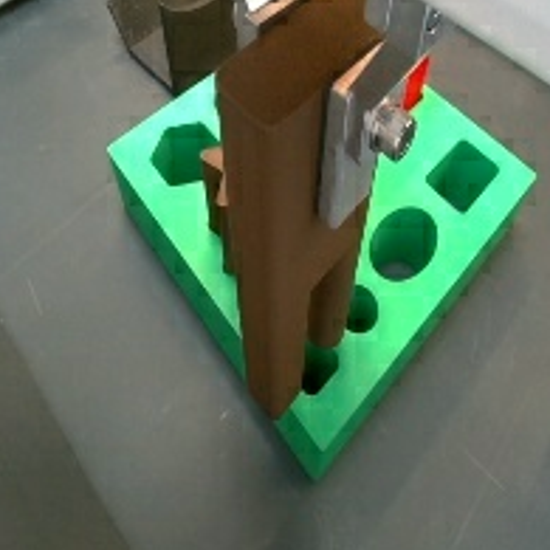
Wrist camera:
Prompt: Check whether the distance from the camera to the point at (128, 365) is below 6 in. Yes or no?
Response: no

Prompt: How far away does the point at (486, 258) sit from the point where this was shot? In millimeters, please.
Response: 337 mm

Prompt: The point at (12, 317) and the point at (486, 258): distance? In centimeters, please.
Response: 35.8 cm

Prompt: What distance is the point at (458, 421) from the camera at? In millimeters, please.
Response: 293 mm

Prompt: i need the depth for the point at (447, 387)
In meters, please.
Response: 0.304 m

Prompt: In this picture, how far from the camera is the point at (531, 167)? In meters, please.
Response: 0.393 m

